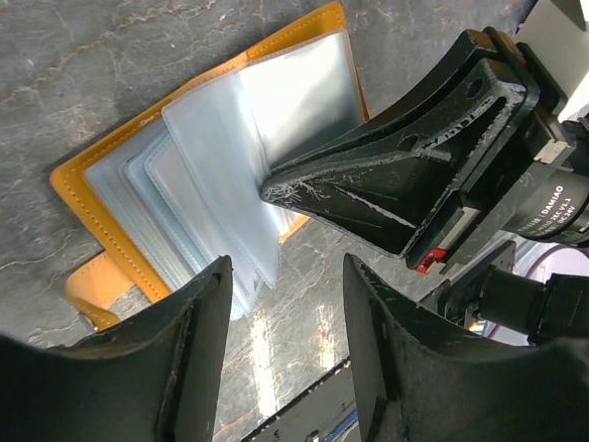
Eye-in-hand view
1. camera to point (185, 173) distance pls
around 16.4 cm
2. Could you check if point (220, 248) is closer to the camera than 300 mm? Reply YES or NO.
YES
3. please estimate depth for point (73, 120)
around 14.7 cm
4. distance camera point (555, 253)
around 69.5 cm
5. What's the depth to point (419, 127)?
around 16.6 cm
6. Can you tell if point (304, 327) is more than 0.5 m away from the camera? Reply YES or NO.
NO
